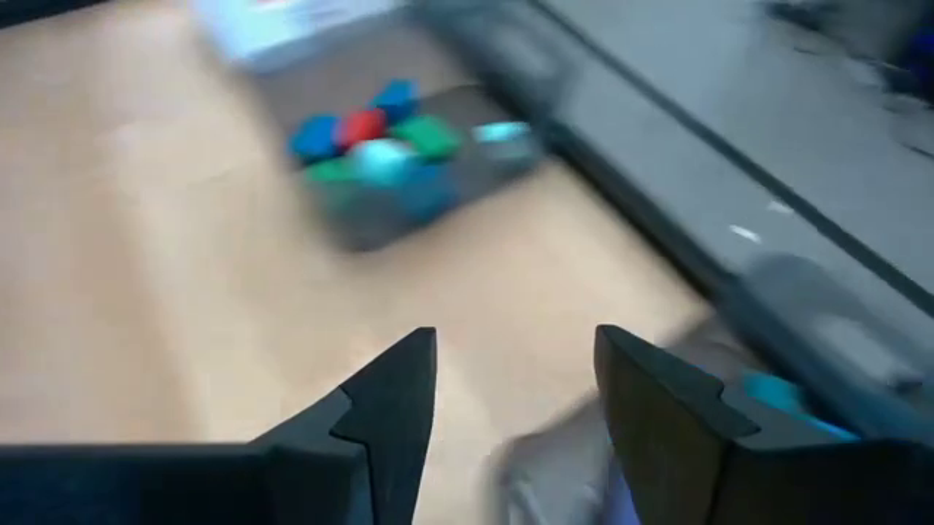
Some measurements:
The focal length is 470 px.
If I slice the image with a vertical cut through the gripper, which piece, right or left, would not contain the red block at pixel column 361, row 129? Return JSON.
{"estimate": "right"}
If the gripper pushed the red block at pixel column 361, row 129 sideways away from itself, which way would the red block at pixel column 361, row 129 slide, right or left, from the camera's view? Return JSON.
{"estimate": "left"}
